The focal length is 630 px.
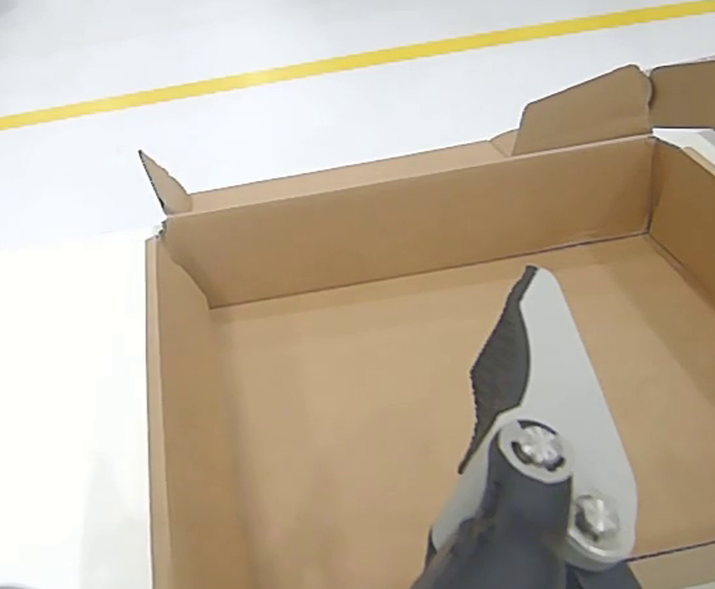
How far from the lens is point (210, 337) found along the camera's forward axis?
14.77 inches

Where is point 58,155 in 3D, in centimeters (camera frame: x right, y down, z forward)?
(-89.6, -42.1, 175.2)

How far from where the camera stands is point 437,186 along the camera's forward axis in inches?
16.16

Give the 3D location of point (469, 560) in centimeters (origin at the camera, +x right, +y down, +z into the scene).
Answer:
(1.3, 3.1, 8.1)

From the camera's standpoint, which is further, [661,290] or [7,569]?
[661,290]

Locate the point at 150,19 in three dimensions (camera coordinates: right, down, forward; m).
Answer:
(-0.824, -1.138, 2.397)

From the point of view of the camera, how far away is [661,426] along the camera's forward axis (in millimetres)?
356

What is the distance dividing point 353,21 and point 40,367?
7.184 feet

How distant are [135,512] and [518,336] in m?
0.269

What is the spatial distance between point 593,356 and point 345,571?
0.183 m

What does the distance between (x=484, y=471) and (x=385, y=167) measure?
0.530 metres

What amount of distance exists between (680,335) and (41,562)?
0.364 meters

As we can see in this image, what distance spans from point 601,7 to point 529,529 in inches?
100.52

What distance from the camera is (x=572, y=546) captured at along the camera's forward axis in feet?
0.303

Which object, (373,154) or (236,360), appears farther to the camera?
(373,154)

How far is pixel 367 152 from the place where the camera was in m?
1.748

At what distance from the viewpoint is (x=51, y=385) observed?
372mm

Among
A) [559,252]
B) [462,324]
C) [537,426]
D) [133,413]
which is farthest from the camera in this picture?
[559,252]

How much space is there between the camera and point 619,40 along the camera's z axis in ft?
7.016

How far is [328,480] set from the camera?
0.327 m

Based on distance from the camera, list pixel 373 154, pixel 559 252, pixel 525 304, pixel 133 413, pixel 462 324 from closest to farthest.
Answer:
pixel 525 304, pixel 133 413, pixel 462 324, pixel 559 252, pixel 373 154

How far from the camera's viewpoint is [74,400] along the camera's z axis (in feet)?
1.201

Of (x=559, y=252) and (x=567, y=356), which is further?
(x=559, y=252)
